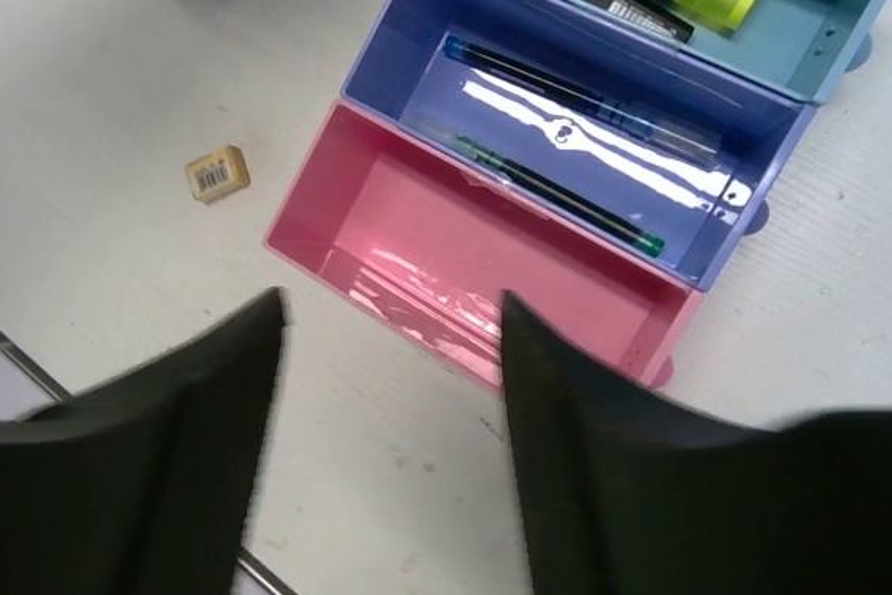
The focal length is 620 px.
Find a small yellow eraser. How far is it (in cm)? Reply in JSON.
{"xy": [219, 173], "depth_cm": 35.1}
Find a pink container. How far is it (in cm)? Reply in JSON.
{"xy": [422, 240], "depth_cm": 32.3}
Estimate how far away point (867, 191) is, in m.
0.27
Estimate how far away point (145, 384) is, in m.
0.09
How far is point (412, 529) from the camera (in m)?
0.32
